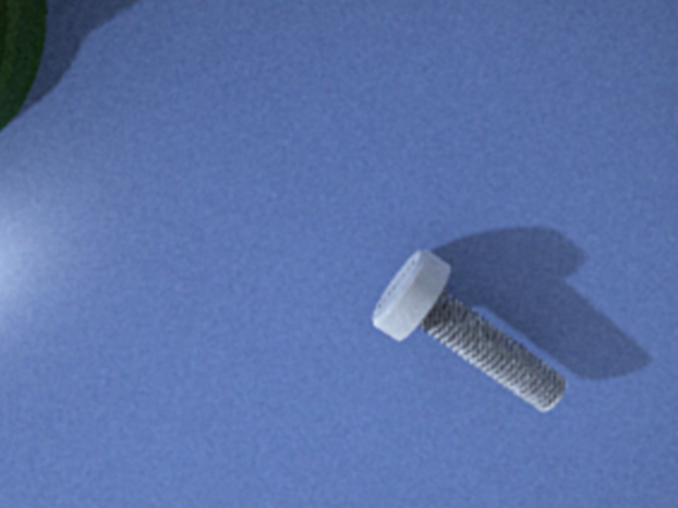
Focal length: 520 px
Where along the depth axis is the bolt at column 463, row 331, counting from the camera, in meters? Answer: Approx. 0.164 m.
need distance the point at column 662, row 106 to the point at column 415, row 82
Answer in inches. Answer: Approx. 3.3 in.
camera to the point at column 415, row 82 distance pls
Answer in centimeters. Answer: Approx. 16.4 cm.
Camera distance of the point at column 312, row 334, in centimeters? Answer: Approx. 19.8 cm.
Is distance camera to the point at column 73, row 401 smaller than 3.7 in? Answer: No.
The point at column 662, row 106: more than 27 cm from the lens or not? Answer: No.
